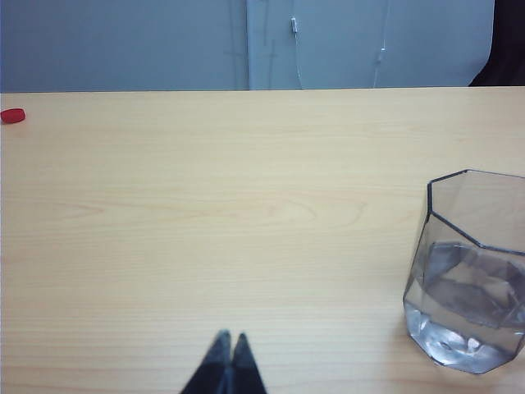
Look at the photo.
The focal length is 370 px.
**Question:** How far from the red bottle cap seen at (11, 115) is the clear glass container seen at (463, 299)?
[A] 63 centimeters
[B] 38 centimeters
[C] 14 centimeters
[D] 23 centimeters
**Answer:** [A]

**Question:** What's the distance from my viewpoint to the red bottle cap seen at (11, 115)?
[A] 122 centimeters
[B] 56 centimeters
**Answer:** [B]

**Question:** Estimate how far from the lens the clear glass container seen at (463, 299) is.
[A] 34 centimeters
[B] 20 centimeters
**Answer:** [B]

